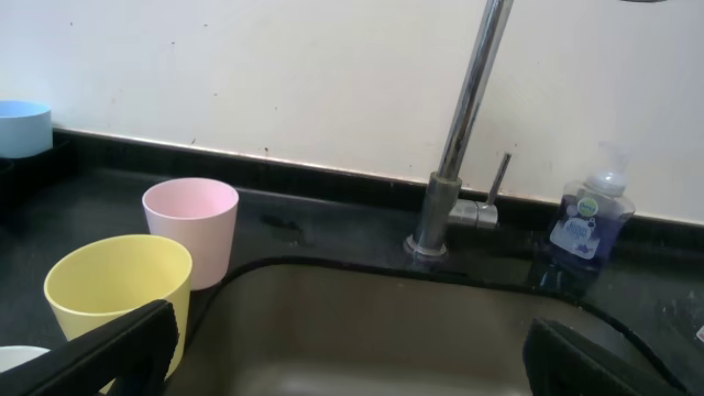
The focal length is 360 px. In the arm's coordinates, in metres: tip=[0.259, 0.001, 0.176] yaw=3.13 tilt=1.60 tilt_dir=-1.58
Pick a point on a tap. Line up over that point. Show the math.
Tap: pixel (457, 143)
Spot straight below the gripper: below the picture
Offset right in the picture ~ 0.112 m
Offset up in the picture ~ 0.298 m
Picture right, in the arm's axes = (cos(yaw), sin(yaw)) = (cos(3.13), sin(3.13)) = (-1.000, 0.012)
Picture up, in the arm's axes = (-sin(yaw), cos(yaw)) = (-0.012, -1.000)
Move = offset right * picture right + offset up * picture up = 0.112 * (-1.000, 0.012) + 0.298 * (-0.012, -1.000) = (-0.116, -0.297) m
Target = tip + move = (0.259, 0.001) + (-0.116, -0.297) = (0.143, -0.296) m
Distance to move = sqrt((-0.116)**2 + (-0.297)**2) = 0.319 m
Lined up already (within 0.02 m)? 0.319 >= 0.02, so no
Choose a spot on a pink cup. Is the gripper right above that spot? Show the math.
Pink cup: pixel (194, 224)
Spot straight below the gripper: below the picture
Offset right in the picture ~ -0.117 m
Offset up in the picture ~ 0.170 m
Picture right, in the arm's axes = (cos(yaw), sin(yaw)) = (cos(3.13), sin(3.13)) = (-1.000, 0.012)
Picture up, in the arm's axes = (-sin(yaw), cos(yaw)) = (-0.012, -1.000)
Move = offset right * picture right + offset up * picture up = -0.117 * (-1.000, 0.012) + 0.170 * (-0.012, -1.000) = (0.115, -0.171) m
Target = tip + move = (0.259, 0.001) + (0.115, -0.171) = (0.374, -0.170) m
Distance to move = sqrt(0.115**2 + (-0.171)**2) = 0.206 m
Lined up (within 0.02 m)? 0.206 >= 0.02, so no
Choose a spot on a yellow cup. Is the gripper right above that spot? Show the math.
Yellow cup: pixel (119, 292)
Spot straight below the gripper: below the picture
Offset right in the picture ~ -0.150 m
Offset up in the picture ~ 0.118 m
Picture right, in the arm's axes = (cos(yaw), sin(yaw)) = (cos(3.13), sin(3.13)) = (-1.000, 0.012)
Picture up, in the arm's axes = (-sin(yaw), cos(yaw)) = (-0.012, -1.000)
Move = offset right * picture right + offset up * picture up = -0.150 * (-1.000, 0.012) + 0.118 * (-0.012, -1.000) = (0.149, -0.120) m
Target = tip + move = (0.259, 0.001) + (0.149, -0.120) = (0.408, -0.119) m
Distance to move = sqrt(0.149**2 + (-0.120)**2) = 0.191 m
Lined up (within 0.02 m)? 0.191 >= 0.02, so no
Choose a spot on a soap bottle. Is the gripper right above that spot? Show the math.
Soap bottle: pixel (590, 220)
Spot straight below the gripper: below the picture
Offset right in the picture ~ 0.299 m
Offset up in the picture ~ 0.311 m
Picture right, in the arm's axes = (cos(yaw), sin(yaw)) = (cos(3.13), sin(3.13)) = (-1.000, 0.012)
Picture up, in the arm's axes = (-sin(yaw), cos(yaw)) = (-0.012, -1.000)
Move = offset right * picture right + offset up * picture up = 0.299 * (-1.000, 0.012) + 0.311 * (-0.012, -1.000) = (-0.303, -0.307) m
Target = tip + move = (0.259, 0.001) + (-0.303, -0.307) = (-0.044, -0.306) m
Distance to move = sqrt((-0.303)**2 + (-0.307)**2) = 0.431 m
Lined up (within 0.02 m)? 0.431 >= 0.02, so no
